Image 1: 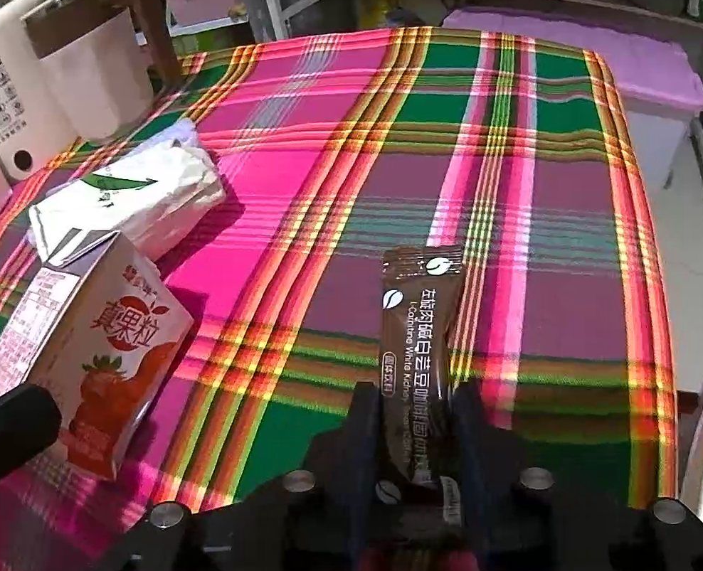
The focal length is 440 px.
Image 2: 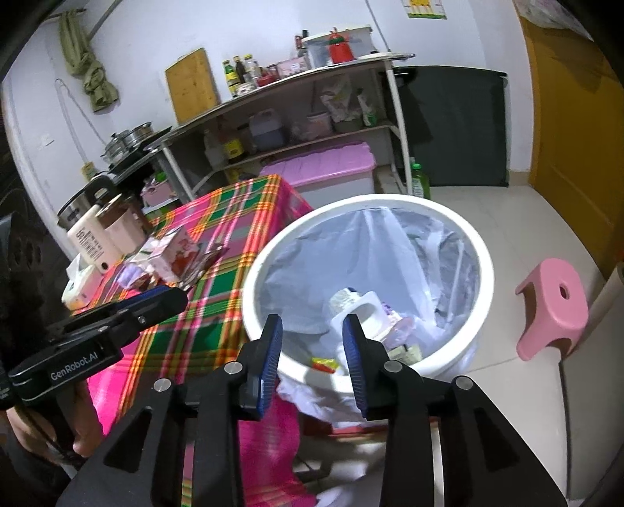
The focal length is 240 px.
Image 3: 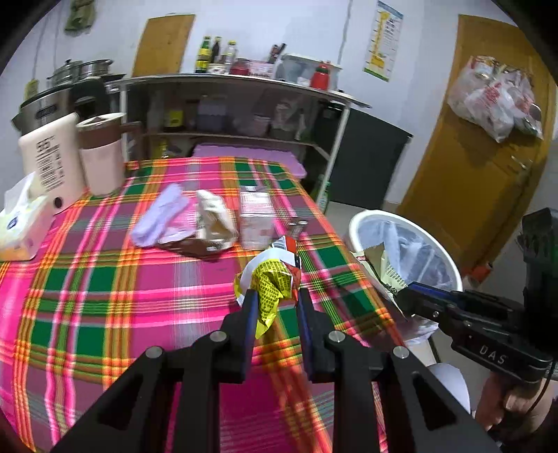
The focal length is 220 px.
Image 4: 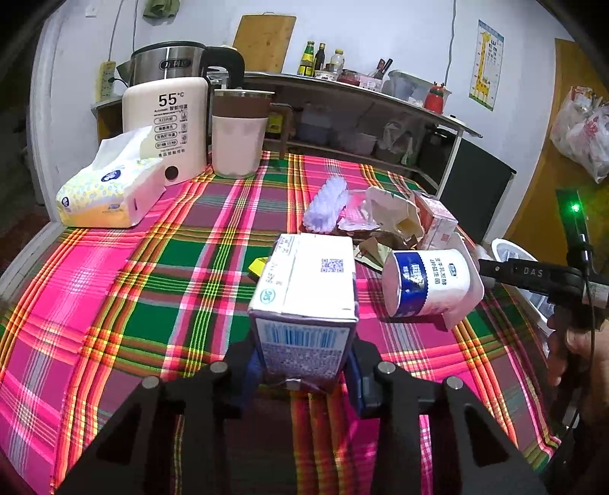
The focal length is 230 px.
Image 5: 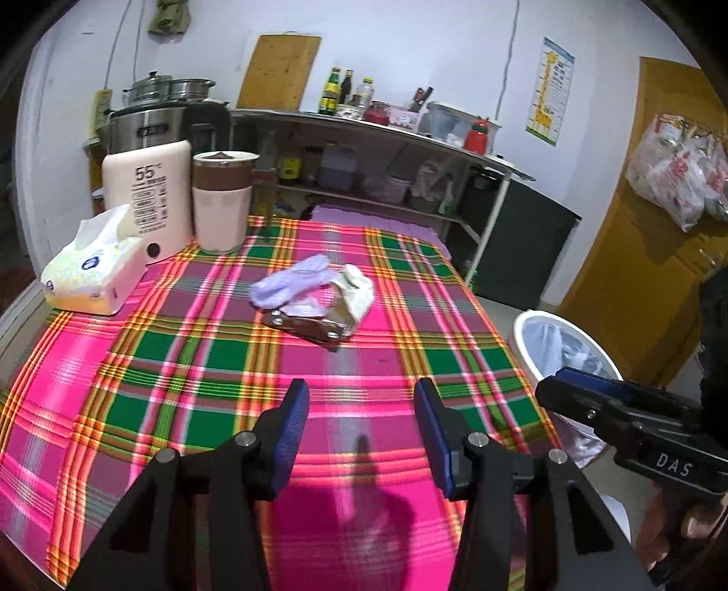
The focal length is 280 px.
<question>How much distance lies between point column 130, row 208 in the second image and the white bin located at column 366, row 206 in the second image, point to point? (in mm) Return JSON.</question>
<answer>{"answer_mm": 485}</answer>
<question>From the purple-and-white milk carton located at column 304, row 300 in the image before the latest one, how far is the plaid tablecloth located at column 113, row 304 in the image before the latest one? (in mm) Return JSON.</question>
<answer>{"answer_mm": 152}</answer>
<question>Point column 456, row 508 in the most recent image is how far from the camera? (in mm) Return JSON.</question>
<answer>{"answer_mm": 154}</answer>
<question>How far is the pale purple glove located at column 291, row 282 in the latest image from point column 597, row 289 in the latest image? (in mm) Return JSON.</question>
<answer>{"answer_mm": 1665}</answer>
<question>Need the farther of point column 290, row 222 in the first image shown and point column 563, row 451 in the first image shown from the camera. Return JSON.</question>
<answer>{"answer": "point column 290, row 222 in the first image shown"}</answer>
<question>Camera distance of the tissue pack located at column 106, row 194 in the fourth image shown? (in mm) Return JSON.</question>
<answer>{"answer_mm": 167}</answer>
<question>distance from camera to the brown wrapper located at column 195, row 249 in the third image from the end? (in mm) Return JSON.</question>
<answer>{"answer_mm": 221}</answer>
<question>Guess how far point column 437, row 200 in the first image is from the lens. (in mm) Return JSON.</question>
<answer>{"answer_mm": 179}</answer>
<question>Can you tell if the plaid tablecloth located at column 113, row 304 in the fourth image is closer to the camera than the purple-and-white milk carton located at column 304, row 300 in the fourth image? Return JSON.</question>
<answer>{"answer": false}</answer>
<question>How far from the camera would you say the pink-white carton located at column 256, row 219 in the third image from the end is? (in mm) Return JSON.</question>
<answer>{"answer_mm": 229}</answer>
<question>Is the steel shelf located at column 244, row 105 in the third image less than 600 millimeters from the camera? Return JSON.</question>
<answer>{"answer": false}</answer>
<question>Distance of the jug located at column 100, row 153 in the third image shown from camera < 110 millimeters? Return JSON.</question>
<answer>{"answer": false}</answer>
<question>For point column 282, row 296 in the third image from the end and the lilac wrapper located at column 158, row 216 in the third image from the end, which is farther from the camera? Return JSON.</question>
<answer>{"answer": "lilac wrapper located at column 158, row 216 in the third image from the end"}</answer>
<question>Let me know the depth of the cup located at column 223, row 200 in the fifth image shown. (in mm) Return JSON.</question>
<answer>{"answer_mm": 301}</answer>
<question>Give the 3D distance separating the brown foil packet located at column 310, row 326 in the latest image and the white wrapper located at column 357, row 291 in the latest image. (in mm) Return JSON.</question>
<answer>{"answer_mm": 67}</answer>
